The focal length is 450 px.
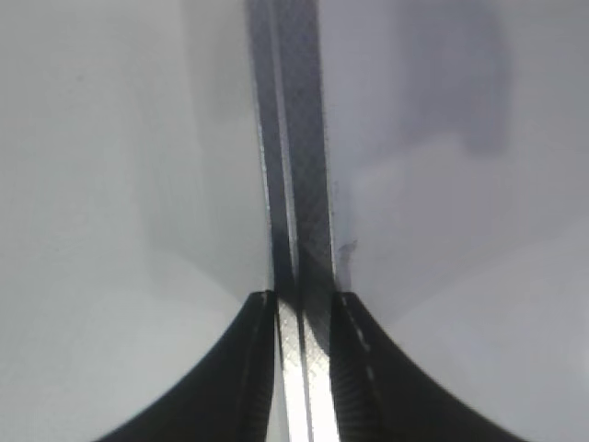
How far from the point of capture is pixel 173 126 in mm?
120

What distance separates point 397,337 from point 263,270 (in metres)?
0.045

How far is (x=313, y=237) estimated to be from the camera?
0.128 metres

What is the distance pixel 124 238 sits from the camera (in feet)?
0.410

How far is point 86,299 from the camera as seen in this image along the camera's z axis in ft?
0.418

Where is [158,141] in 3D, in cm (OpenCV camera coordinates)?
(-3.6, -1.7, 12.0)

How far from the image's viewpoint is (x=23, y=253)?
0.123 metres

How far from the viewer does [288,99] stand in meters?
0.120

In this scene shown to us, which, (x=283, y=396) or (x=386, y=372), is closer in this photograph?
(x=386, y=372)

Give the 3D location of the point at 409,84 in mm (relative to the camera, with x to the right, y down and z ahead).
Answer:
(31, -33, 122)

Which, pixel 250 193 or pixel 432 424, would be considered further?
pixel 250 193

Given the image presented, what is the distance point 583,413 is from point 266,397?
0.114 meters

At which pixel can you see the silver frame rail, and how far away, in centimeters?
(290,184), 12.5 centimeters

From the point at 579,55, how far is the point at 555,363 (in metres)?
0.092

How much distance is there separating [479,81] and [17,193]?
0.126m

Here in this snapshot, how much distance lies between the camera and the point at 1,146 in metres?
0.117

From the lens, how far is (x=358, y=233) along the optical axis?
0.131m
